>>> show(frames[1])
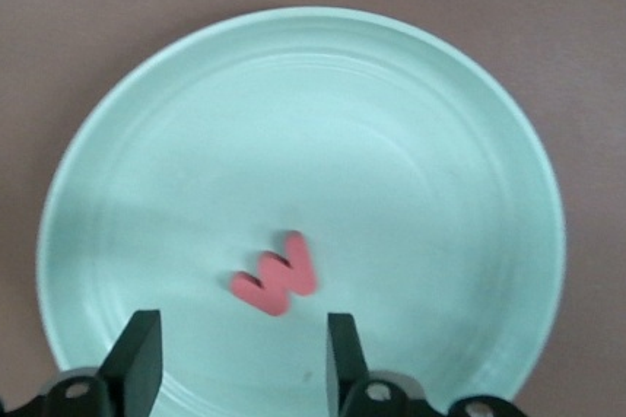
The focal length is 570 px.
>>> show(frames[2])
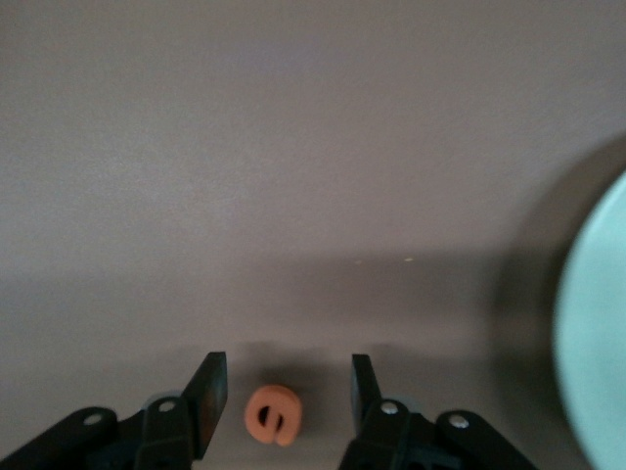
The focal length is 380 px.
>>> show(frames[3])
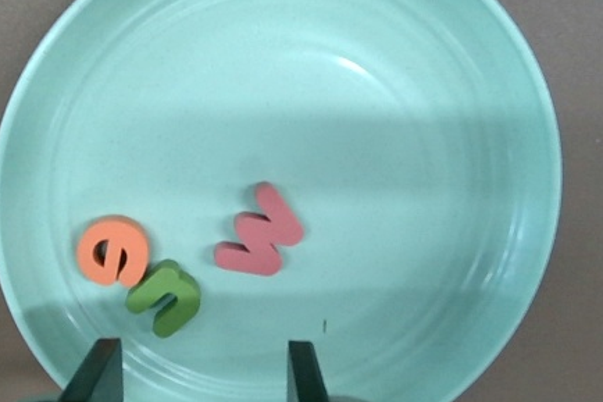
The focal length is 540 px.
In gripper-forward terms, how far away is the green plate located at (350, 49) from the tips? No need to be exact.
Approx. 4 cm.
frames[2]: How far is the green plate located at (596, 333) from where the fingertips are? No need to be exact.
Approx. 14 cm.
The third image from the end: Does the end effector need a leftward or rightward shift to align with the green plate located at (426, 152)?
Right.
